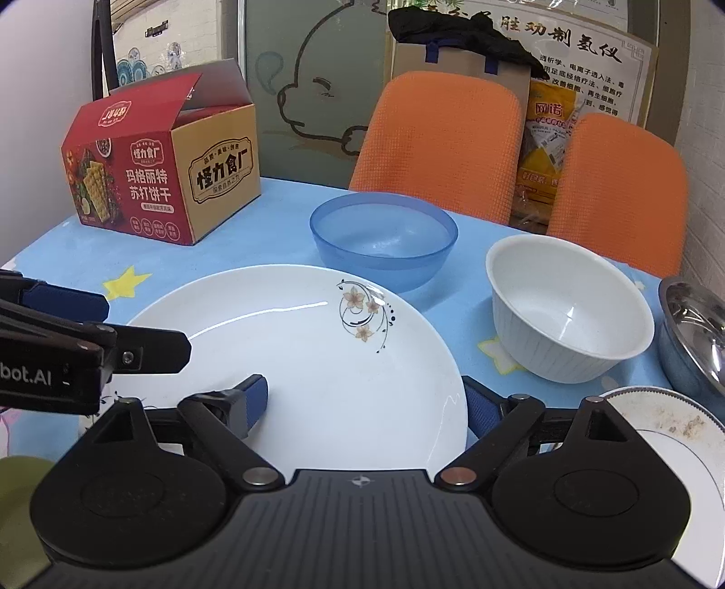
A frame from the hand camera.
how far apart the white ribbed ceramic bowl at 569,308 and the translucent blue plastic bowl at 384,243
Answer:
About 15.2 centimeters, straight-line.
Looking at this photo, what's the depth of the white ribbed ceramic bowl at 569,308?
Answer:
It's 20.6 centimeters away.
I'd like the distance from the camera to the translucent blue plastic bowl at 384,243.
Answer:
Around 27.2 centimeters.
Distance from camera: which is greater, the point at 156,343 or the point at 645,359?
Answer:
The point at 645,359 sits farther back.
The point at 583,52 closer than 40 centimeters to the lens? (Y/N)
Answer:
N
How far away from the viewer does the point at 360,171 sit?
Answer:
Maybe 75.6 centimeters.
